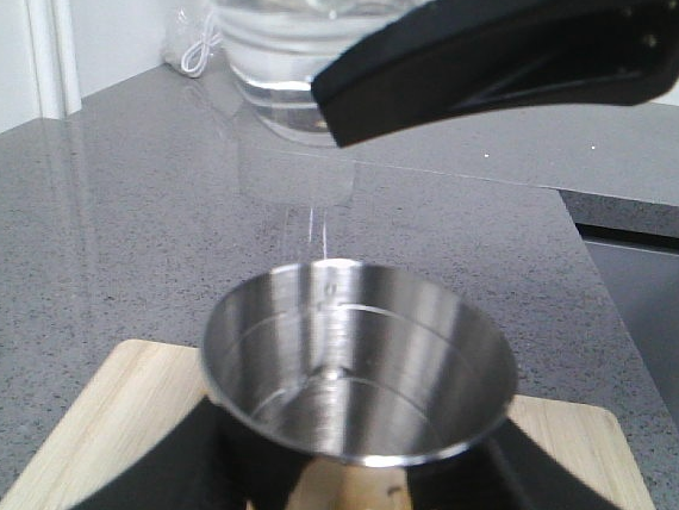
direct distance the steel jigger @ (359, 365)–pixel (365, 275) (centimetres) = 1.8
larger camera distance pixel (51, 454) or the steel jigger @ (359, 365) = pixel (51, 454)
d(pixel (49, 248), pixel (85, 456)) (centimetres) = 23.6
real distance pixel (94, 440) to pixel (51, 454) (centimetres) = 1.8
